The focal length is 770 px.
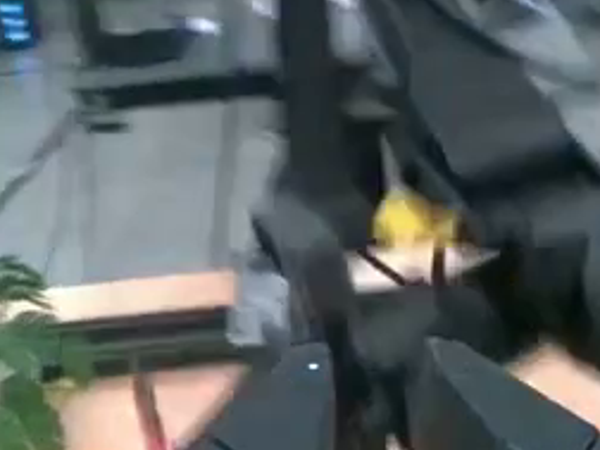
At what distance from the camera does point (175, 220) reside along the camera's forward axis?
282.9 centimetres

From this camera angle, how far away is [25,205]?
3.280 metres

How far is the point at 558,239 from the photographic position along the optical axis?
29.3 cm

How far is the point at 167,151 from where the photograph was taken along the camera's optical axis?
3.501m

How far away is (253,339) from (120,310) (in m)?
0.167

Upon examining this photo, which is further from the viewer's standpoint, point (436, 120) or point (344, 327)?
point (436, 120)

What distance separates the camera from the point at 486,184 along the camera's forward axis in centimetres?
33.7

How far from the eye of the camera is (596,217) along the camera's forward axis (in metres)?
0.280

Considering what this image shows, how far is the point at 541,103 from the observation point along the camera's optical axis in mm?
358

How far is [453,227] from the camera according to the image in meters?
0.335

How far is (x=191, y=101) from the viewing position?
1.150 m

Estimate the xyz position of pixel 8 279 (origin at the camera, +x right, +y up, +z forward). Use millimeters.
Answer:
(-239, -45, 629)

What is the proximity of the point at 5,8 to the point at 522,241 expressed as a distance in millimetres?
5245

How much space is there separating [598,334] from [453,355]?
0.647 feet

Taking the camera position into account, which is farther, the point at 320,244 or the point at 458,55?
the point at 458,55

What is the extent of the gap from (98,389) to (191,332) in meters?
0.096

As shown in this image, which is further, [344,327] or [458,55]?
[458,55]

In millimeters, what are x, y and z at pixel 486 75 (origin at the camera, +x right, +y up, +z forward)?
(88, 71, 364)

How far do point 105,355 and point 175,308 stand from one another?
0.086 m

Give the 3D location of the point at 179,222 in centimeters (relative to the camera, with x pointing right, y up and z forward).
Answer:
(-43.7, 0.9, 280.3)

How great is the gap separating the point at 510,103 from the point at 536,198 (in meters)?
0.049
